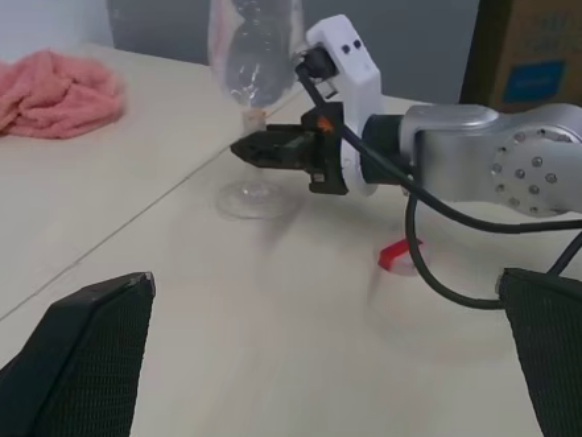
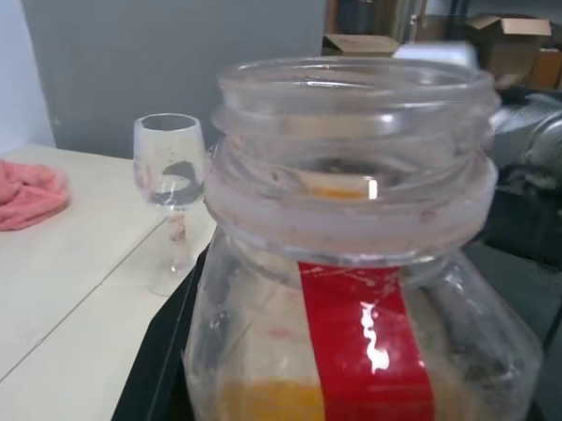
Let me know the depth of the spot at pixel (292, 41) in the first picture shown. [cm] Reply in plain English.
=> The camera is separated from the spot at pixel (292, 41) in the first picture shown by 34.1 cm.
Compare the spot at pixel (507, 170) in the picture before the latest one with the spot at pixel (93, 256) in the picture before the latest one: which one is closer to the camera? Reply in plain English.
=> Measured from the camera, the closer of the spot at pixel (507, 170) in the picture before the latest one and the spot at pixel (93, 256) in the picture before the latest one is the spot at pixel (507, 170) in the picture before the latest one.
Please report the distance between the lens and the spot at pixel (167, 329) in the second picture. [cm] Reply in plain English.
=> The camera sees the spot at pixel (167, 329) in the second picture at a depth of 6.8 cm.
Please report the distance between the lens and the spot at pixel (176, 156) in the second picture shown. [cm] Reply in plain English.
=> The spot at pixel (176, 156) in the second picture shown has a depth from the camera of 33.1 cm.
